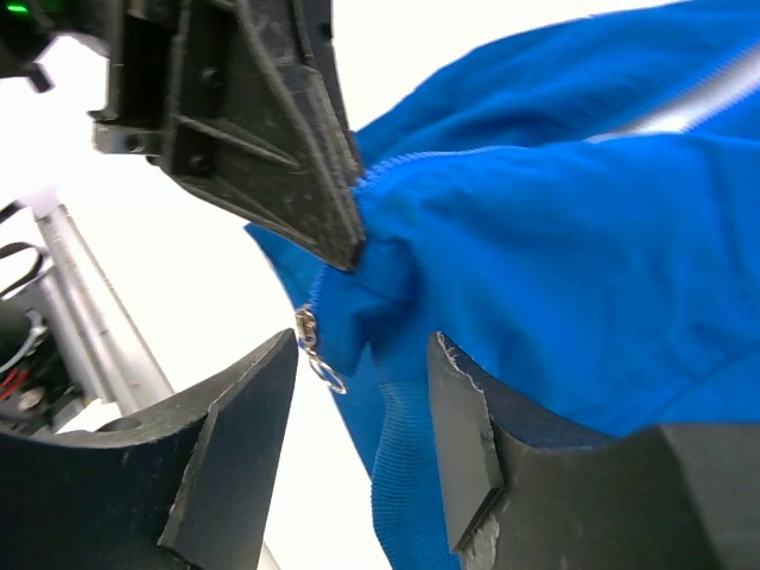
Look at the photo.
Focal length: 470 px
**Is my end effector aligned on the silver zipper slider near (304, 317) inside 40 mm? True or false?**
True

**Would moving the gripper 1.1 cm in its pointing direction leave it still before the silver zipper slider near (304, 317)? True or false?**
True

